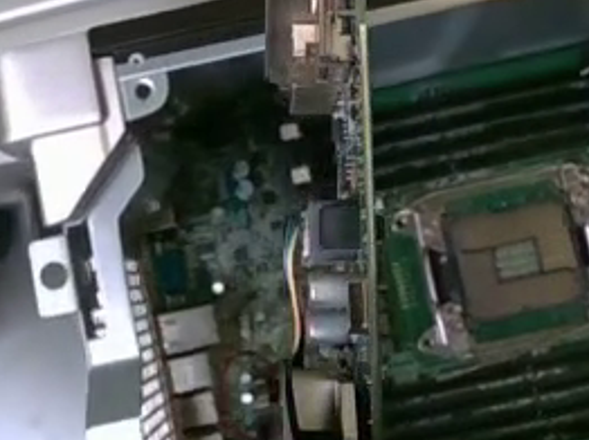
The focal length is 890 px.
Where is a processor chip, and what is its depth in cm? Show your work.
Location: (518, 261)
Edge pixels: (456, 274), (574, 247)
Span in the image = sqrt((574 - 456)**2 + (274 - 247)**2) = 121 px
Physical span ~ 5.4 cm
Distance = focal length * physical span / span in the image = 890 * 5.4 / 121 = 39.7 cm
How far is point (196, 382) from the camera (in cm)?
37.9
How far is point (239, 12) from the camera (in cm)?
26.9
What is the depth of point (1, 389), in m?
0.423
